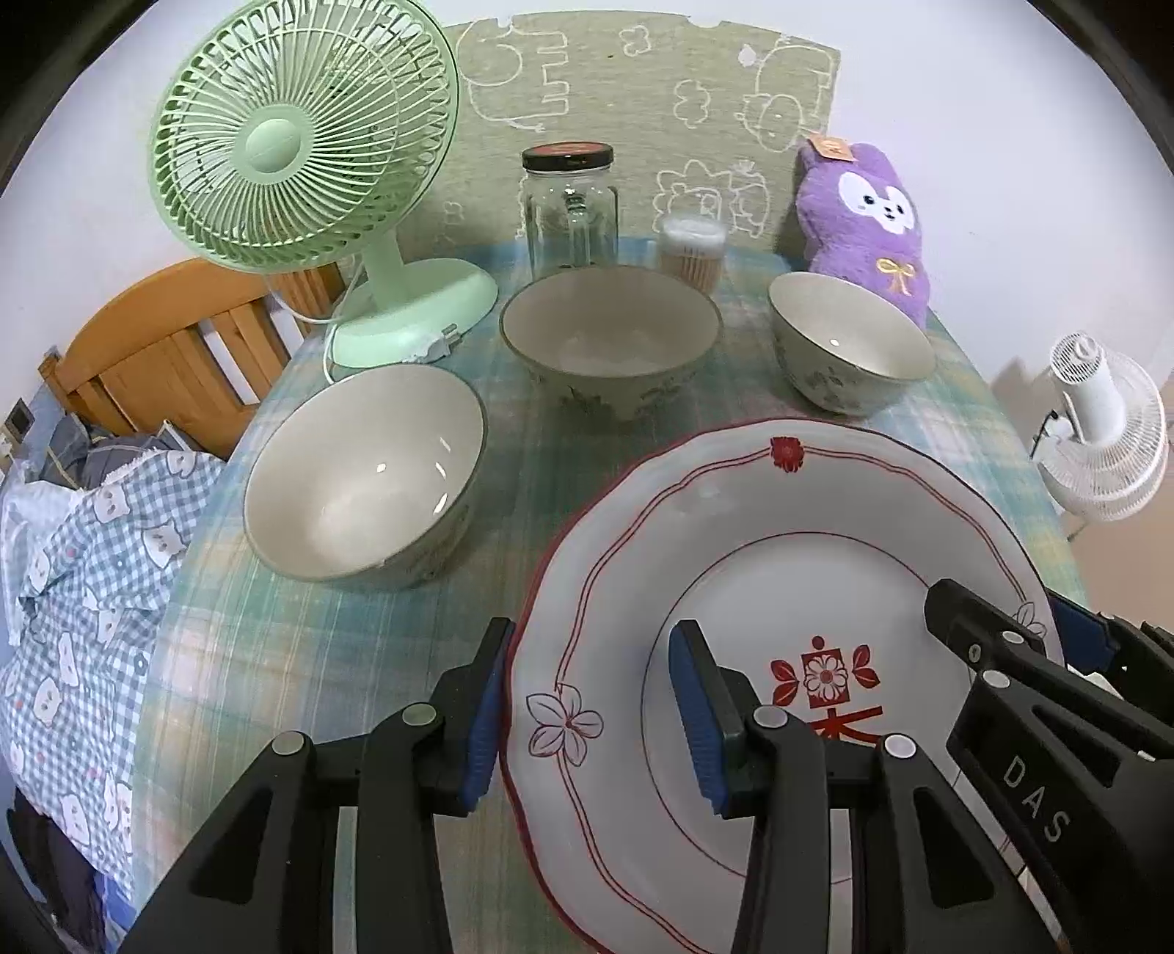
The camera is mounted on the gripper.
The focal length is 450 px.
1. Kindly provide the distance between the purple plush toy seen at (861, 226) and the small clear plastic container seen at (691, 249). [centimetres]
16.4
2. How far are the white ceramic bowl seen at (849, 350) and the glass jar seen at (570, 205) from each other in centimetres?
23.2
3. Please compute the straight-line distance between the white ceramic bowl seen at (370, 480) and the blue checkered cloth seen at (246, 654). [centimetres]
13.1
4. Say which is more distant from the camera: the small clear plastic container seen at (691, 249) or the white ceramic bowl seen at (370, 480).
small clear plastic container
